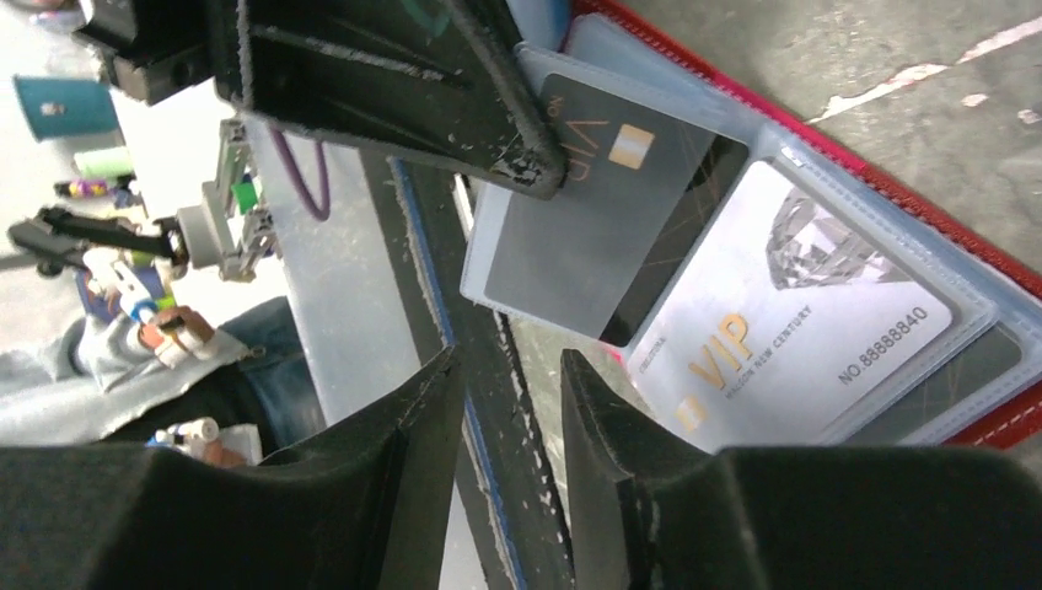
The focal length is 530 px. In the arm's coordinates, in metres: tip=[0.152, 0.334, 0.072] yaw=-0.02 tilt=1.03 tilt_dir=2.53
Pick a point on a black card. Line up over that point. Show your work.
Black card: pixel (580, 239)
Spot straight below the gripper: (631, 318)
Error right in the image ≈ -0.008 m
Error up in the image ≈ 0.028 m
Image right, in the arm's axes = (cos(yaw), sin(yaw)) = (cos(-0.02), sin(-0.02)) = (1.000, -0.020)
Image up, in the arm's axes = (-sin(yaw), cos(yaw)) = (0.020, 1.000)
Move = error right × image right + error up × image up = -0.008 × (1.000, -0.020) + 0.028 × (0.020, 1.000) = (-0.007, 0.028) m
Goal = tip + move = (0.152, 0.334) + (-0.007, 0.028) = (0.145, 0.362) m
Distance to move = √((-0.007)² + 0.028²) = 0.029 m
Already lined up (within 0.02 m)? 0.029 ≥ 0.02, so no
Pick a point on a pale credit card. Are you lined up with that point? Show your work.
Pale credit card: pixel (794, 318)
Spot straight below the gripper: (631, 318)
Error right in the image ≈ 0.053 m
Error up in the image ≈ 0.019 m
Image right, in the arm's axes = (cos(yaw), sin(yaw)) = (cos(-0.02), sin(-0.02)) = (1.000, -0.020)
Image up, in the arm's axes = (-sin(yaw), cos(yaw)) = (0.020, 1.000)
Move = error right × image right + error up × image up = 0.053 × (1.000, -0.020) + 0.019 × (0.020, 1.000) = (0.053, 0.018) m
Goal = tip + move = (0.152, 0.334) + (0.053, 0.018) = (0.205, 0.352) m
Distance to move = √(0.053² + 0.018²) = 0.056 m
Lined up (within 0.02 m)? 0.056 ≥ 0.02, so no
